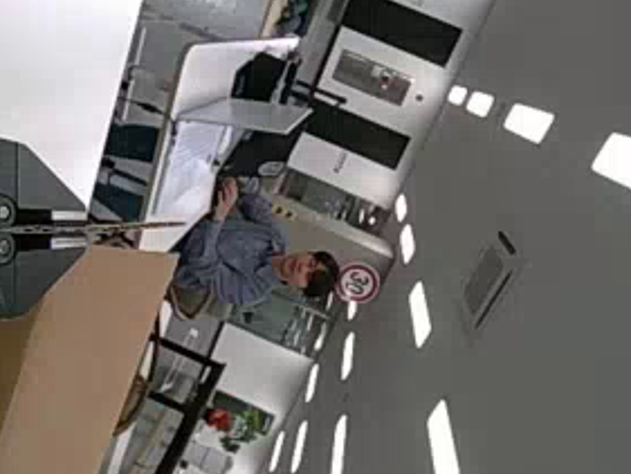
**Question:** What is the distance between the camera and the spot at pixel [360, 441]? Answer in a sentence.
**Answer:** The z-distance from the camera to the spot at pixel [360, 441] is 234.5 in.

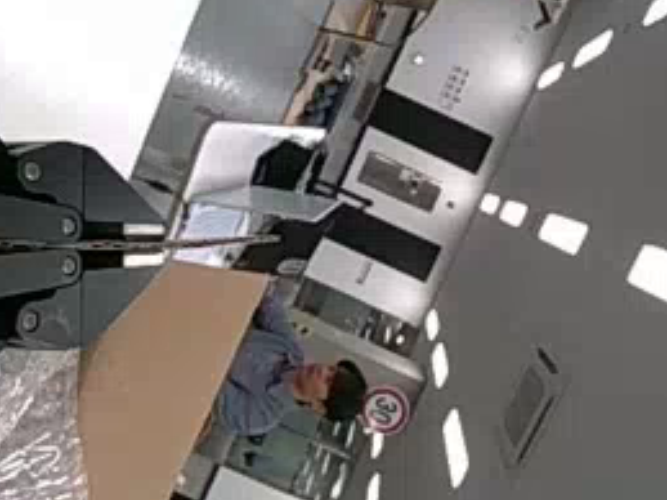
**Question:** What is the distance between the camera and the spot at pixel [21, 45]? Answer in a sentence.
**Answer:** The z-distance from the camera to the spot at pixel [21, 45] is 14.4 in.

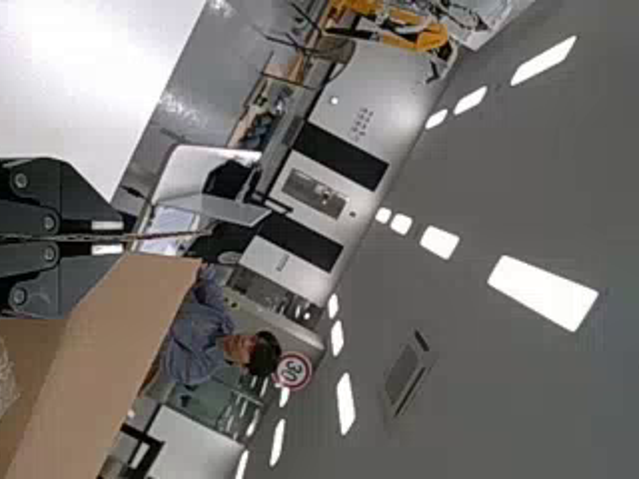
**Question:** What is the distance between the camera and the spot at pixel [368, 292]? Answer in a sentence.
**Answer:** The z-distance from the camera to the spot at pixel [368, 292] is 283.4 in.

